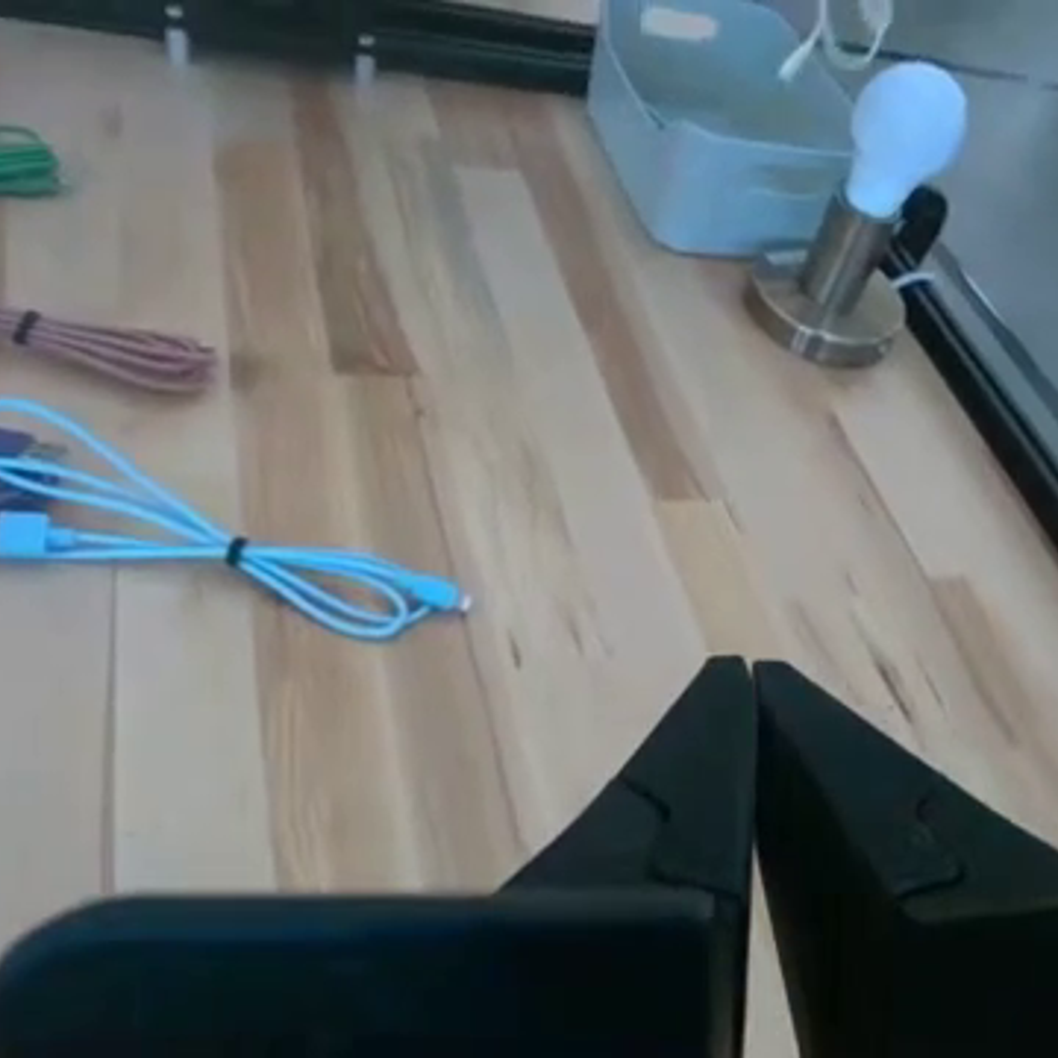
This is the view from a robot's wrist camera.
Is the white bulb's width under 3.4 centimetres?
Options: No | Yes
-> No
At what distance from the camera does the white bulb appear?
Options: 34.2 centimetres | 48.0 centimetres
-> 48.0 centimetres
